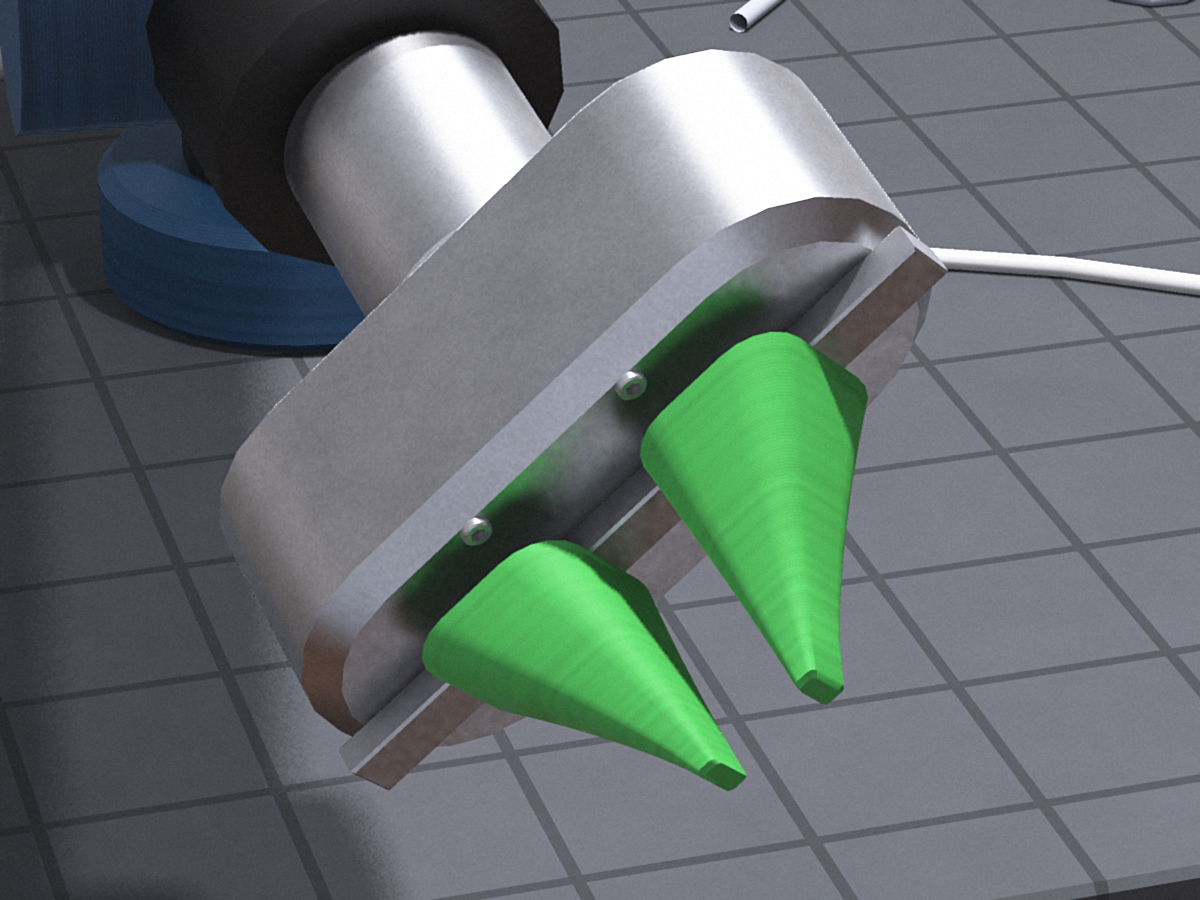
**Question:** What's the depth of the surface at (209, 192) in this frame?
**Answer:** 111.4 cm

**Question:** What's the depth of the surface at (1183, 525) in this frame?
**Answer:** 102.3 cm

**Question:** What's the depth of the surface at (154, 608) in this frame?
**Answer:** 98.6 cm

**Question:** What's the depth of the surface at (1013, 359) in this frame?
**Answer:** 110.5 cm

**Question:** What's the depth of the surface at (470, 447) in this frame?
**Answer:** 65.1 cm

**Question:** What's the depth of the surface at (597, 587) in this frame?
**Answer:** 65.1 cm

